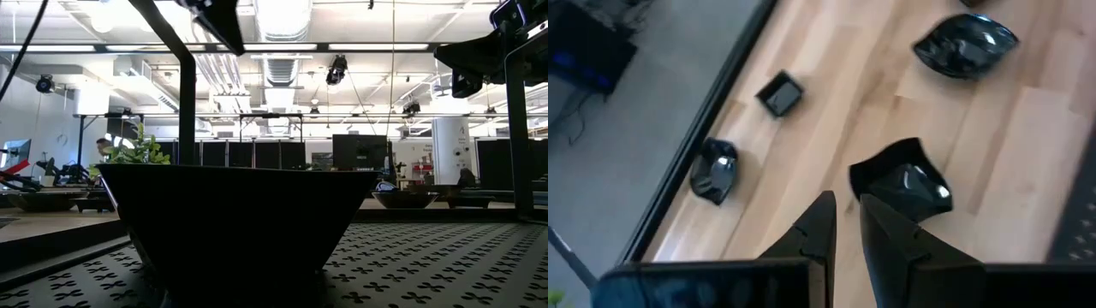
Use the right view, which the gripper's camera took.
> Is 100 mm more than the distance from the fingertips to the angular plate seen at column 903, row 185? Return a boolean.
False
